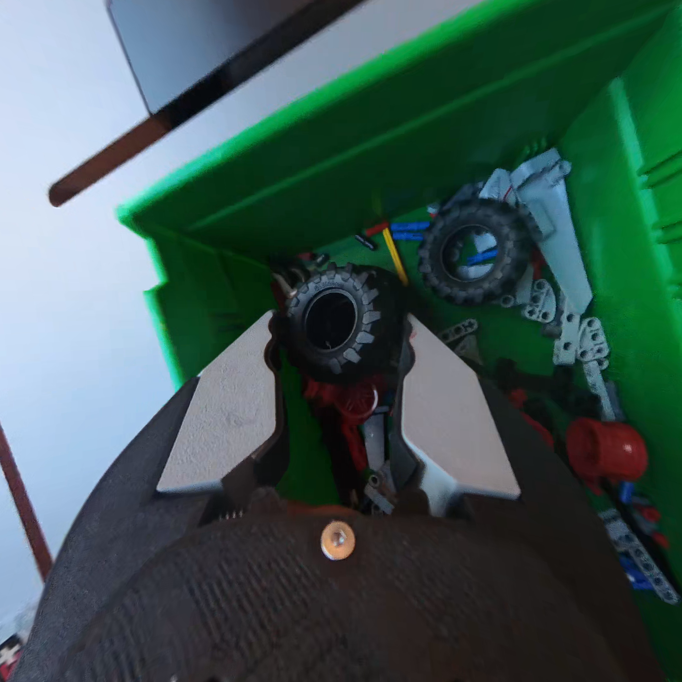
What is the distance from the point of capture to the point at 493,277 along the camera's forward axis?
14.7 centimetres

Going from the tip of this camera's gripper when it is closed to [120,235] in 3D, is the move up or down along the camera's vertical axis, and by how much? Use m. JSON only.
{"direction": "up", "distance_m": 0.071}

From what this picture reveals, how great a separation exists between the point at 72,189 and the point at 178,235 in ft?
0.65

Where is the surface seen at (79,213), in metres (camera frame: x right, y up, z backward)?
(-0.218, 0.106, -0.239)

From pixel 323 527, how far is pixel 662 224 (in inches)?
6.55

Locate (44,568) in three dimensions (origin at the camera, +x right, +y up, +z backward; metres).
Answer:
(-0.287, -0.221, -0.277)

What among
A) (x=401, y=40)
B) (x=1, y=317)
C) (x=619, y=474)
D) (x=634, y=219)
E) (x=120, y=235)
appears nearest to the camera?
(x=634, y=219)

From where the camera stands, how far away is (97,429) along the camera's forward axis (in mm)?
254

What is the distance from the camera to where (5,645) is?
0.797 ft

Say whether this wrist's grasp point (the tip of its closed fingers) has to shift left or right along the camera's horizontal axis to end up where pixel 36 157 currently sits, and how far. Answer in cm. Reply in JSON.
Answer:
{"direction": "left", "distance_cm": 25.8}

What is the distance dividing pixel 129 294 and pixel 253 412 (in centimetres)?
22.5

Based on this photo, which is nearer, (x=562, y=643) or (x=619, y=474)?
(x=562, y=643)

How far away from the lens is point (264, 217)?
0.467 feet

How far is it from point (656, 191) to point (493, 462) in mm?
136

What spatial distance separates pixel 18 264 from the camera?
25.7 centimetres

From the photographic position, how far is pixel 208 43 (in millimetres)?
203

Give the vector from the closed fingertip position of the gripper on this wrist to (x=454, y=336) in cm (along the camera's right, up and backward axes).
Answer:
(7.0, -1.2, -2.4)

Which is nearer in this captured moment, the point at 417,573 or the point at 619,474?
the point at 417,573

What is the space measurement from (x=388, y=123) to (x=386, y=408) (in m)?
0.15

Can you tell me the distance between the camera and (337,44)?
0.609ft

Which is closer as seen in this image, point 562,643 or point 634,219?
point 562,643

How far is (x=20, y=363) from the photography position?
0.872 ft

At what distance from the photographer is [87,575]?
4.9cm

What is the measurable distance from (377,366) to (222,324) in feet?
0.26

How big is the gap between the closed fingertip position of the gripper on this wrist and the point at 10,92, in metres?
0.35

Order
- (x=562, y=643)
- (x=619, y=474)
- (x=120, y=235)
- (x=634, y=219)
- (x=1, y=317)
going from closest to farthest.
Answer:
(x=562, y=643)
(x=634, y=219)
(x=619, y=474)
(x=120, y=235)
(x=1, y=317)

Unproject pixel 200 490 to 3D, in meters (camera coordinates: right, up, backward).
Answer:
(-0.030, -0.032, -0.061)
